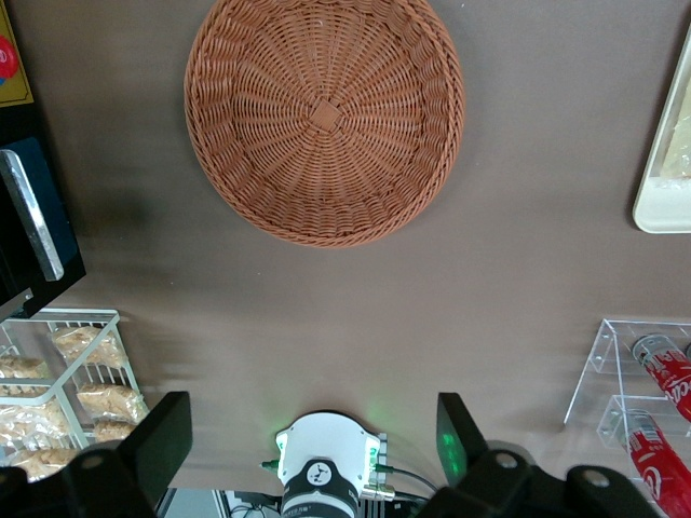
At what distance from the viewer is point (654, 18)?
0.417 m

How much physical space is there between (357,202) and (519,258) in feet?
0.757

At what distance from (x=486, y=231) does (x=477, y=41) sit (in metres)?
0.223

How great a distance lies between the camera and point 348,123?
1.557 feet

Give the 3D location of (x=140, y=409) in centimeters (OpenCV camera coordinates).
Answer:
(-35.3, 24.6, 70.8)

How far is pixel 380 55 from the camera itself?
0.438m

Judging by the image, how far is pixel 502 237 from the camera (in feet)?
1.788

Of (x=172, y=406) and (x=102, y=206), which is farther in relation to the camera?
(x=102, y=206)

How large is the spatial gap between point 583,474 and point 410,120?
1.404ft

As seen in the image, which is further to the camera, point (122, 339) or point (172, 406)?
point (122, 339)

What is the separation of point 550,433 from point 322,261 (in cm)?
50.3

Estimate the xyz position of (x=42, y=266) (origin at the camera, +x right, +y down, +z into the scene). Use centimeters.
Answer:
(-35.1, 0.1, 47.7)

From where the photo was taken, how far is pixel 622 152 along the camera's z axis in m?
0.482

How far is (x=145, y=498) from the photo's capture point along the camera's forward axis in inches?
3.50

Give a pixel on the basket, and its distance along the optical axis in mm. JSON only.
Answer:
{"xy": [324, 113], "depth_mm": 471}

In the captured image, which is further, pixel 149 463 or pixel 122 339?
pixel 122 339

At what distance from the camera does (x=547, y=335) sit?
24.26 inches

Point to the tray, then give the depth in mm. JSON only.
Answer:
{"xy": [668, 161], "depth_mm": 475}

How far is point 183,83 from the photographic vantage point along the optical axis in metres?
0.478
